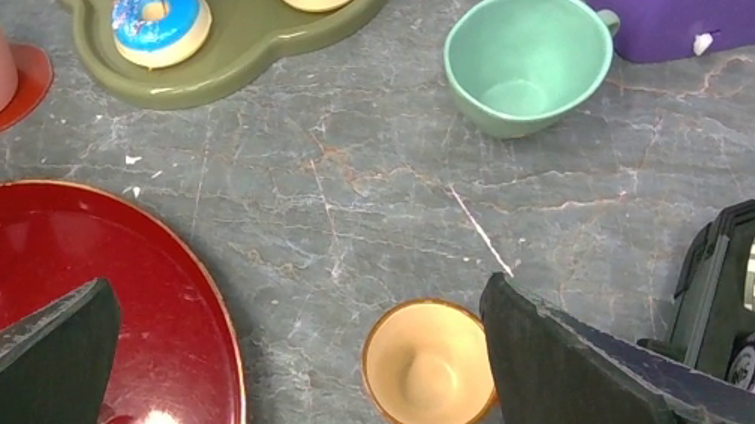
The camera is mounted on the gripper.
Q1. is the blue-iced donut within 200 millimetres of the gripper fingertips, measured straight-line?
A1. no

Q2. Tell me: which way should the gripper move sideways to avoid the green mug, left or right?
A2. left

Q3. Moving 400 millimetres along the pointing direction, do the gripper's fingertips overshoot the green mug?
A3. yes

